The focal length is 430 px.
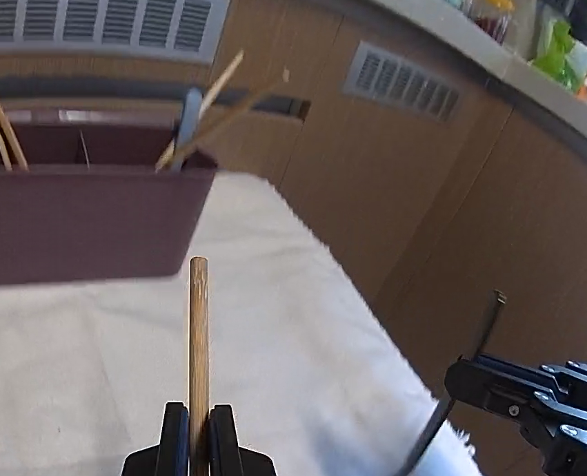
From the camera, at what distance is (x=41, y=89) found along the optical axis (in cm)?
33.8

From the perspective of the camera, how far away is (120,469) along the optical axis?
194 mm

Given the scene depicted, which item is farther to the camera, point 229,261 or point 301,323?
point 229,261

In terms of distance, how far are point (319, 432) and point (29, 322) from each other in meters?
0.216

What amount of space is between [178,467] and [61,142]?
0.285 m

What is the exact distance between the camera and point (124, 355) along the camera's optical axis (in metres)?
0.258

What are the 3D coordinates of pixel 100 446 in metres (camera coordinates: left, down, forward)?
(0.106, 0.117, 0.200)

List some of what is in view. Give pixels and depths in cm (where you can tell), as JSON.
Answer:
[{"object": "wooden chopstick", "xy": [198, 334]}, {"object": "maroon utensil holder", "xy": [77, 224], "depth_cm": 26.1}, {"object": "grey counter", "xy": [574, 93]}]

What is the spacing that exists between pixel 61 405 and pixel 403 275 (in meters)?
0.814

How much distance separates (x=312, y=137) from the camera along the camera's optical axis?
57.2 cm

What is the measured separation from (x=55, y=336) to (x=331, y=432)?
0.665ft

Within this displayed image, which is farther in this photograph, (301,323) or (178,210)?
(301,323)

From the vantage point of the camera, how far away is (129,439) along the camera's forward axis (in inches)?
8.34

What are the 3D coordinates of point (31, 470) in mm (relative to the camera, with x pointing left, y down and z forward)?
(136, 123, 169)

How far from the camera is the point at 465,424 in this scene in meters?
0.763

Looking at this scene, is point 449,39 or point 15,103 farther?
point 449,39

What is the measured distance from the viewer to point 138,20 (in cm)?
35.3

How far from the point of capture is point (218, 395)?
26.2 centimetres
